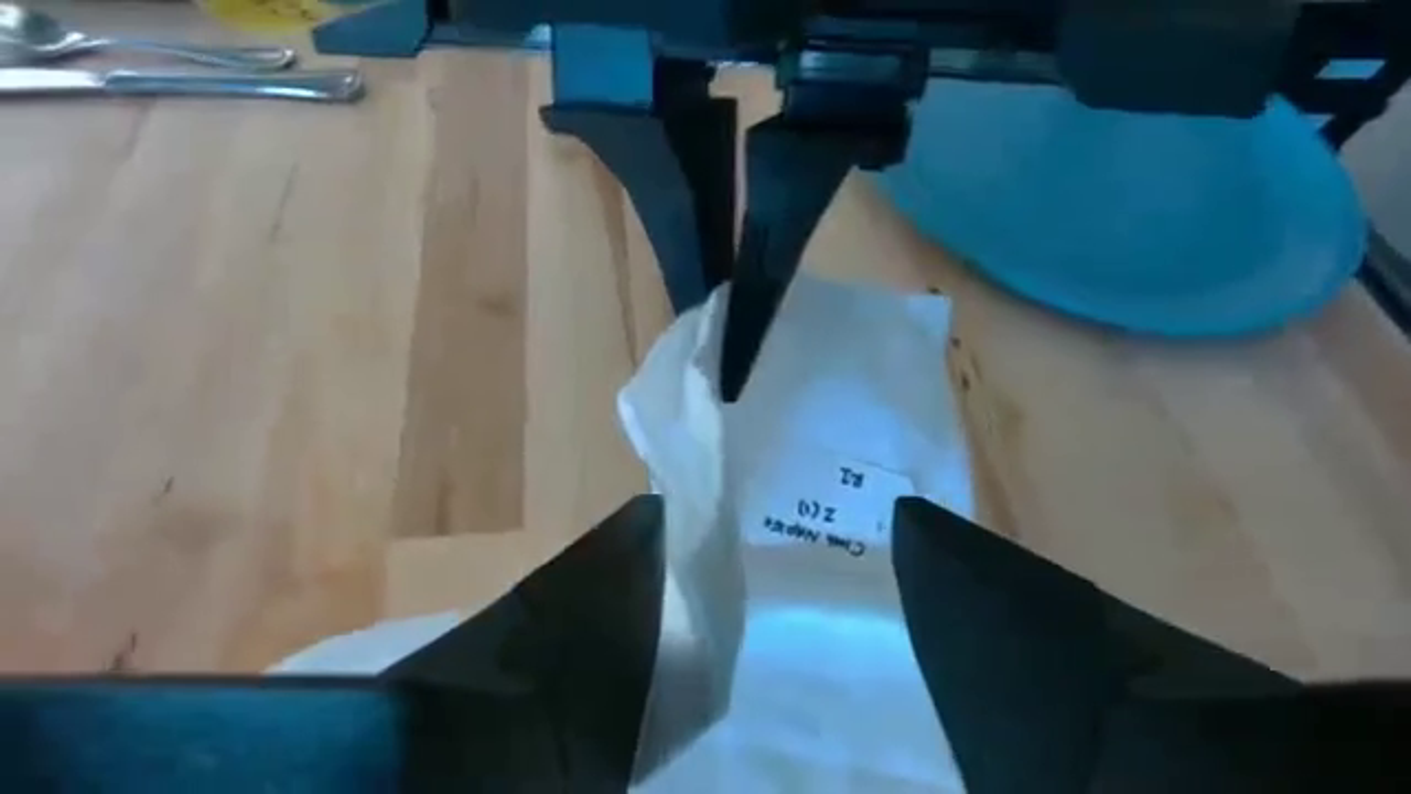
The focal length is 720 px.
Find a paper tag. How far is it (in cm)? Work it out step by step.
Position in the image: (821, 503)
Edges: (822, 544), (833, 454)
Size in the image = sqrt((833 - 822)^2 + (544 - 454)^2) = 91 px
Physical size: about 3.0 cm
Distance = focal length * physical size / size in the image = 720 * 3.0 / 91 = 23.7 cm
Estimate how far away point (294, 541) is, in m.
0.235
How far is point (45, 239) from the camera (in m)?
0.294
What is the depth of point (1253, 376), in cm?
31.9
